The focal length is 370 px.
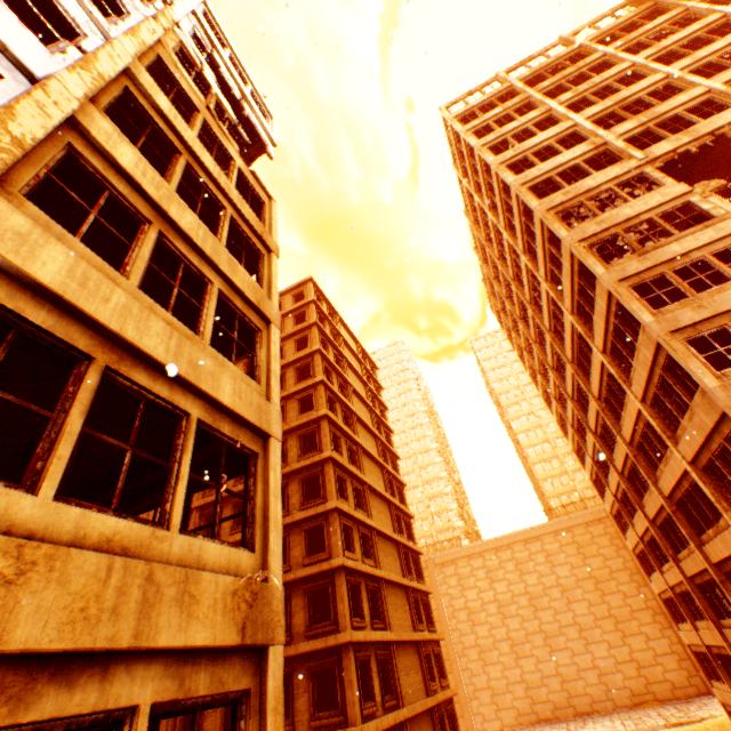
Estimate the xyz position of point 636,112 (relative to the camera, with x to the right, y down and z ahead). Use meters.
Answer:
(16.15, -15.07, 21.77)

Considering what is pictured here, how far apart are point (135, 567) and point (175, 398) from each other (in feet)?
6.93

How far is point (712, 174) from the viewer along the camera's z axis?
2228 cm

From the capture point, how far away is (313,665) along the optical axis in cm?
1648

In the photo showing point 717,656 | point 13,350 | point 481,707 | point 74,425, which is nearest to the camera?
point 74,425

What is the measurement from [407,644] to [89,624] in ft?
81.3

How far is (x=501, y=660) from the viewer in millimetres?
43906

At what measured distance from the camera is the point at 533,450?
64312 millimetres

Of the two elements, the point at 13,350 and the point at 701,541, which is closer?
the point at 13,350

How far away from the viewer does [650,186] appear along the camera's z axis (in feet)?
62.2

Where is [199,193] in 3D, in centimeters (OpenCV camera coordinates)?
(-417, -431, 917)

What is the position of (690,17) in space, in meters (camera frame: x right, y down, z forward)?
(20.56, -22.00, 23.12)

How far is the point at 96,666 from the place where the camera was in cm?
297

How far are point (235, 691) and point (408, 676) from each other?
2198cm

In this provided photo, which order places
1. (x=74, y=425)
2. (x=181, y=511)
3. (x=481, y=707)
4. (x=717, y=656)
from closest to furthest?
(x=74, y=425), (x=181, y=511), (x=717, y=656), (x=481, y=707)

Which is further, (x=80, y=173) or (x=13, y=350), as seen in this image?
(x=80, y=173)

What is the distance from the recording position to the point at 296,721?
15.7 metres

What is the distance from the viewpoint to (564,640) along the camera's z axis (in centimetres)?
4259

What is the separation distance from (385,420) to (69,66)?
113ft

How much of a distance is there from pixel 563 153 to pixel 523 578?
4867cm

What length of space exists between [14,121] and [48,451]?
371 centimetres

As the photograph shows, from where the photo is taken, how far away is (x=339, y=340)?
114 feet

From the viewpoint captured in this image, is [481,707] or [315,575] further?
[481,707]
